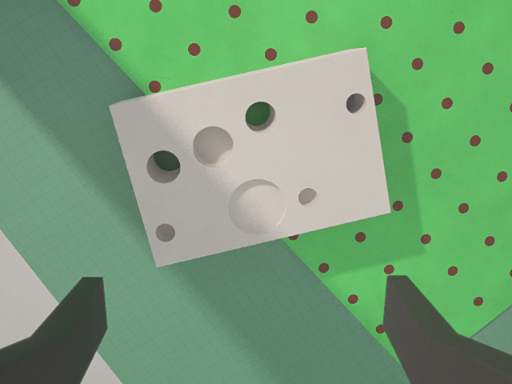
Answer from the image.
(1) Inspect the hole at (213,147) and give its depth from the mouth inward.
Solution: 0.014 m.
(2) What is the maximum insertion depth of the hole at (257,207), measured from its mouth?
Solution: 0.004 m.
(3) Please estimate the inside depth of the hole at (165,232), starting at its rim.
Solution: 0.011 m.
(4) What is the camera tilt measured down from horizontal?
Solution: 74°.
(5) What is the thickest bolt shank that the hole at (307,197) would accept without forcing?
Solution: 0.013 m.
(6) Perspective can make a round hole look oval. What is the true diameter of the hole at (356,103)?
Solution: 0.013 m.
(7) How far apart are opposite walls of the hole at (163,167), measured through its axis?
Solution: 0.021 m.
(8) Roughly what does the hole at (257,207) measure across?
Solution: 0.037 m.
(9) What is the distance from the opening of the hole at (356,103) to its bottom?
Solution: 0.026 m.
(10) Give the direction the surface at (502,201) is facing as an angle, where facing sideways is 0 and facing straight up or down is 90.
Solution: 90°.
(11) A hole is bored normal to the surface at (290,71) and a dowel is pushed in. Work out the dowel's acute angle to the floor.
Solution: 90°.
